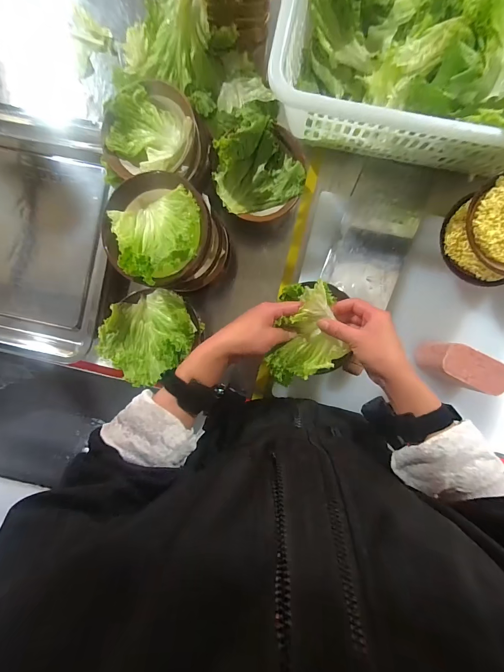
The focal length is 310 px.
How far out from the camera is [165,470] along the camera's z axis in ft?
1.159

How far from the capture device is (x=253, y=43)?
1.687 ft

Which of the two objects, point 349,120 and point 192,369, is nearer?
point 192,369

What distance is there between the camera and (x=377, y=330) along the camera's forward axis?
0.391m

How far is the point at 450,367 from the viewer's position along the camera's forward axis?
429 mm

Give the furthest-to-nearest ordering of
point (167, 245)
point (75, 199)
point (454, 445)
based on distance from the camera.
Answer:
point (75, 199) → point (167, 245) → point (454, 445)

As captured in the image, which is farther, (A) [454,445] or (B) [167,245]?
(B) [167,245]

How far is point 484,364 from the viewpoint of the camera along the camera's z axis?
426 millimetres

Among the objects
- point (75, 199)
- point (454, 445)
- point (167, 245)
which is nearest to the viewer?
point (454, 445)

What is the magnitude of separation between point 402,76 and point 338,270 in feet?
0.869

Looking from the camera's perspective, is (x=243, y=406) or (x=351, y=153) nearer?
(x=243, y=406)

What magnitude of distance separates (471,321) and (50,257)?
0.775m

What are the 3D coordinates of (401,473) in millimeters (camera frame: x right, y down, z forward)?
(186, 171, 386)

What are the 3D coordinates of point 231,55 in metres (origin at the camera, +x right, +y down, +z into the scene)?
(-0.035, -0.465, 0.516)

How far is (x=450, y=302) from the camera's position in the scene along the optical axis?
1.710 feet

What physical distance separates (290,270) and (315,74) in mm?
297

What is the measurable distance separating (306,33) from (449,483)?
0.634m

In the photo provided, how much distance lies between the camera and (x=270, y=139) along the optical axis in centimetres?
44.4

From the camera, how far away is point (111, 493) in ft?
0.983

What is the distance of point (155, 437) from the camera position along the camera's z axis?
1.121ft

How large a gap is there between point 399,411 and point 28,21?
3.255ft

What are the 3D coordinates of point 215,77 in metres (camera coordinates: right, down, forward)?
(-0.059, -0.426, 0.512)

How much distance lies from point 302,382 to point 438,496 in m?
0.243
